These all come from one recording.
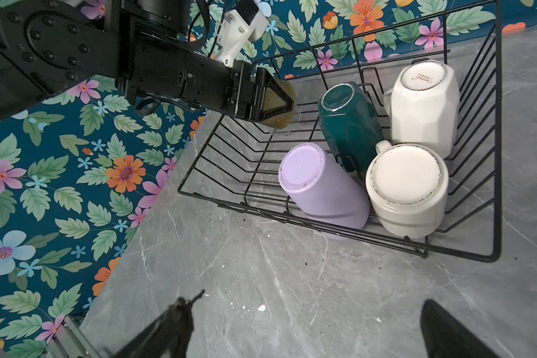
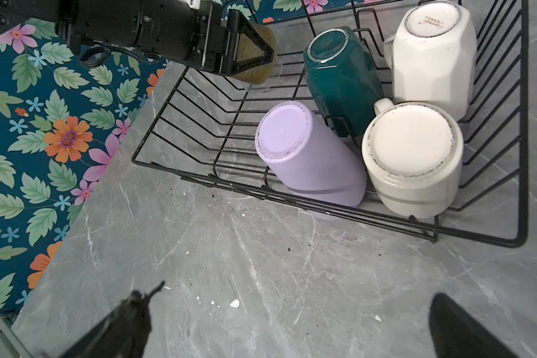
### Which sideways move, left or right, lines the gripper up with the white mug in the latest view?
right

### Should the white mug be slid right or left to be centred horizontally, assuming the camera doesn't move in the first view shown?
left

